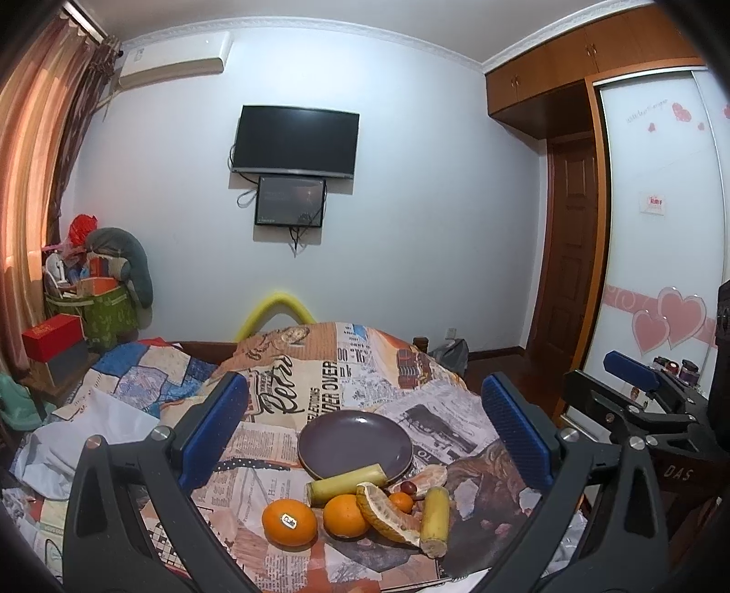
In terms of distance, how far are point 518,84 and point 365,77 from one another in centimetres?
109.9

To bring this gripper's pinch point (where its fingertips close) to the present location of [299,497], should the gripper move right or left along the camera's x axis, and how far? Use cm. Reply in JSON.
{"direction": "left", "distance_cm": 9.3}

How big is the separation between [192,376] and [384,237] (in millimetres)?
1357

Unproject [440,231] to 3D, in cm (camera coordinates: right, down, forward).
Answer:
(52.1, -43.9, 187.5)

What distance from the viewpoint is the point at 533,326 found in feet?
7.225

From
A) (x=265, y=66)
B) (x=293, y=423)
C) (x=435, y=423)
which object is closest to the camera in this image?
(x=293, y=423)

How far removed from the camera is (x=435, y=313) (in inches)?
79.17

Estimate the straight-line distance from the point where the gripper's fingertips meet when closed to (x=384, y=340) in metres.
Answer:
0.836

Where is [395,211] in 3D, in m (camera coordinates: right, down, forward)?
(0.192, -0.536, 1.753)

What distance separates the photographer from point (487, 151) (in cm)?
183.7

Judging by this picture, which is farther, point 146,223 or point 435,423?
point 146,223

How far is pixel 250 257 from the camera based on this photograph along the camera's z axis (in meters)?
1.569

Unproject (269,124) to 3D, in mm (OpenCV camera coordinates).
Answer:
(-559, -987, 1350)

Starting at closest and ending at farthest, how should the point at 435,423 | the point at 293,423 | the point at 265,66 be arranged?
the point at 293,423
the point at 435,423
the point at 265,66

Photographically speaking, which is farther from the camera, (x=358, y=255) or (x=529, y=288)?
(x=529, y=288)

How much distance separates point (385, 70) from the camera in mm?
1494

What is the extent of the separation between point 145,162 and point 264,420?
178.5 cm

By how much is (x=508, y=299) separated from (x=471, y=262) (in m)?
0.554

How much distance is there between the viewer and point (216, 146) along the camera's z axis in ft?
4.436

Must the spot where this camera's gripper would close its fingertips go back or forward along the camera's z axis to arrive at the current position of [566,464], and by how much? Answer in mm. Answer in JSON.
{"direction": "back", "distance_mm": 79}

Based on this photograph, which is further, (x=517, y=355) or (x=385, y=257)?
(x=517, y=355)

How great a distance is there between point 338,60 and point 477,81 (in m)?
1.153

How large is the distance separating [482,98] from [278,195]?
178.4 cm

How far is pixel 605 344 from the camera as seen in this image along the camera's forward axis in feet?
3.333

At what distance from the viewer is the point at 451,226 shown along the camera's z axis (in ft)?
6.184

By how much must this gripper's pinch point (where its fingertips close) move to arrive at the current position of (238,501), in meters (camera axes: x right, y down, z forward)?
(-0.171, 0.243, 0.142)

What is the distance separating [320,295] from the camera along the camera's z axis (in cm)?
174.2
